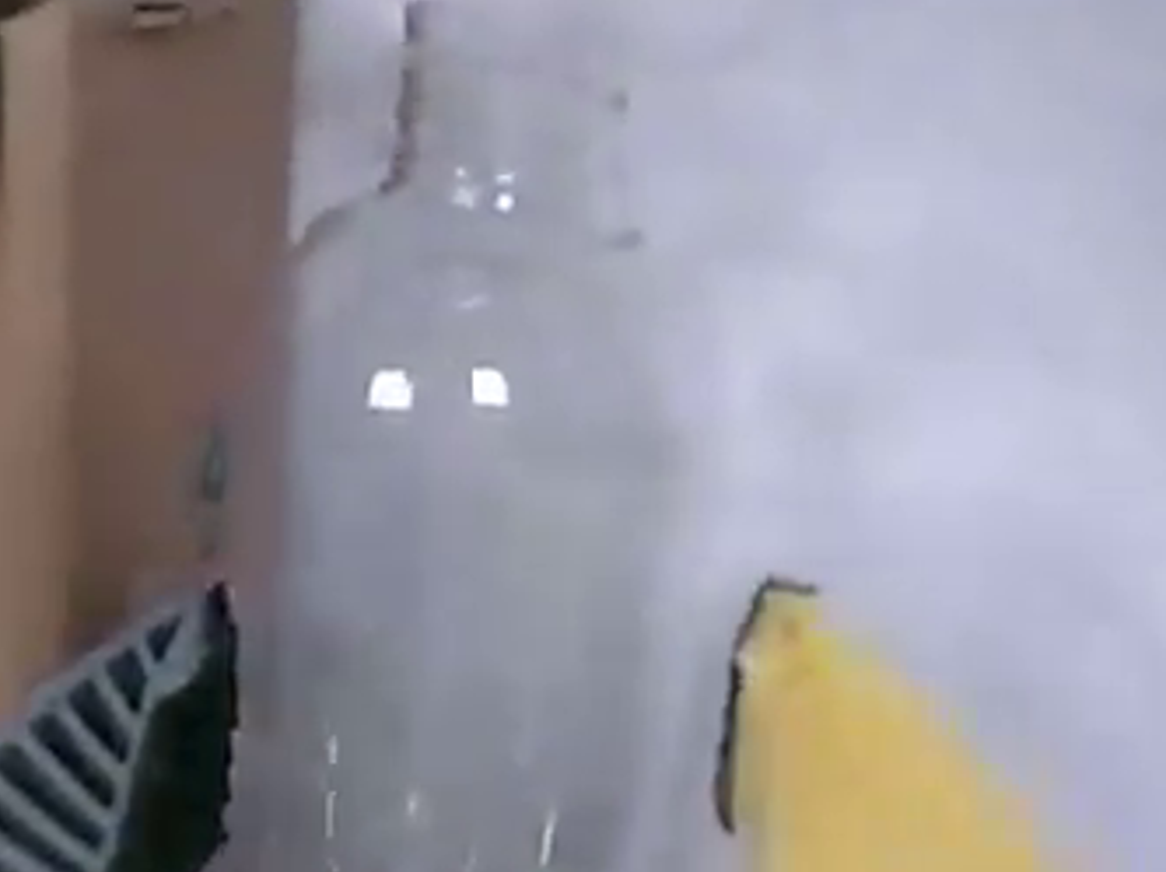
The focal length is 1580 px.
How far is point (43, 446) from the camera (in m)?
0.120
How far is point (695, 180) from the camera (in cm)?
15.8
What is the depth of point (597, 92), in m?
0.157
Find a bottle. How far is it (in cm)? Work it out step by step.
Location: (442, 758)
Opposite edges: (283, 610), (637, 654)
Size in the image = √((637 - 283)² + (654 - 610)²) = 357 px
Physical size ≈ 4.0 cm
Distance = focal length × physical size / size in the image = 1580 × 4.0 / 357 = 17.7 cm
